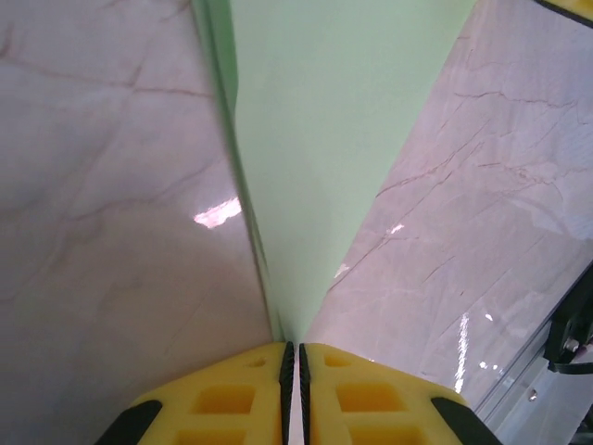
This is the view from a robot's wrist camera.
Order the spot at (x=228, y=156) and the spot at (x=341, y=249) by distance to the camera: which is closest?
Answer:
The spot at (x=228, y=156)
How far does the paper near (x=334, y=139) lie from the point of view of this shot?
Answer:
8.1 centimeters
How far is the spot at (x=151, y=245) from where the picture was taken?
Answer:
6.2 centimeters
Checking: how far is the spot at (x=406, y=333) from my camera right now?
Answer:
13.2 centimeters
